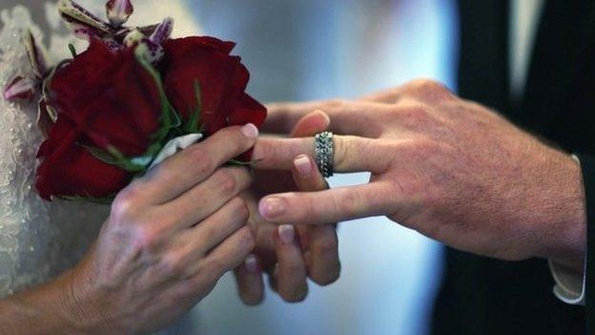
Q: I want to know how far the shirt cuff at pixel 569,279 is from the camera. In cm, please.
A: 58.8 centimeters
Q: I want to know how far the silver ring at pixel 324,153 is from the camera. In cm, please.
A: 53.8 centimeters
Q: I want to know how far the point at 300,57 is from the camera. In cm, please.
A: 74.2 centimeters
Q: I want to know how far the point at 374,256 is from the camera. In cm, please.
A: 75.3 centimeters
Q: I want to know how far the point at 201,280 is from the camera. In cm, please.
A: 50.5 centimeters
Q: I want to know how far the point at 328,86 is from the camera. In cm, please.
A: 75.7 centimeters
